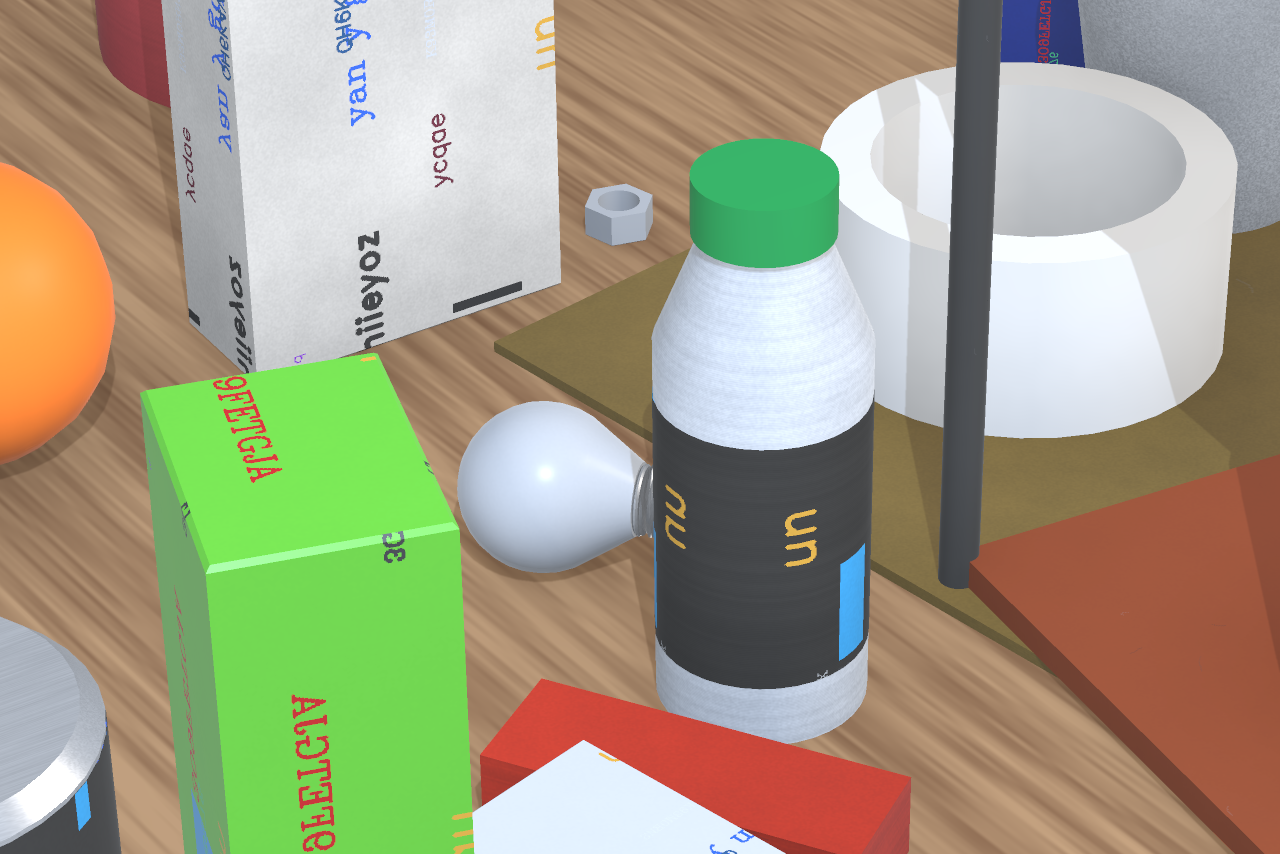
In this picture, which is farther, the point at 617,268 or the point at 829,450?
the point at 617,268

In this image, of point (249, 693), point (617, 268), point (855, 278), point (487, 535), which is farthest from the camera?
point (617, 268)

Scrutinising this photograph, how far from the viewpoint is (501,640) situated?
0.858 metres

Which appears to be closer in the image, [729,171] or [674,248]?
[729,171]

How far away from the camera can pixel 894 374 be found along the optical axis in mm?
925

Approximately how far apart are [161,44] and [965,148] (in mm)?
325

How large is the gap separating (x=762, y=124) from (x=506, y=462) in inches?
9.02

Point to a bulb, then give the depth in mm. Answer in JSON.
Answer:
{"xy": [552, 488], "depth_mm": 855}

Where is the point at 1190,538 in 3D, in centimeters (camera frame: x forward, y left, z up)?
(87.1, -12.4, -2.5)

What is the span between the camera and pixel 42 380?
2.911 feet

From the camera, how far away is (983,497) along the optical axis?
898 mm

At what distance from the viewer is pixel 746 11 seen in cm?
111.6

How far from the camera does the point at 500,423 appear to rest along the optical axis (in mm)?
865

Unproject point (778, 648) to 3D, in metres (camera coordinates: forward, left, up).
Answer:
(0.811, -0.029, -0.046)

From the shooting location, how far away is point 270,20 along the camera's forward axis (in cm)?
90.0

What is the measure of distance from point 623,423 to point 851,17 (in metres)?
0.225

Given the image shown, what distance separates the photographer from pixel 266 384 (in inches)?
21.90

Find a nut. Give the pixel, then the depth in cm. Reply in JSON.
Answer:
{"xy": [619, 214], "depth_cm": 100.1}

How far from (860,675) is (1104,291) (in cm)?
12.4
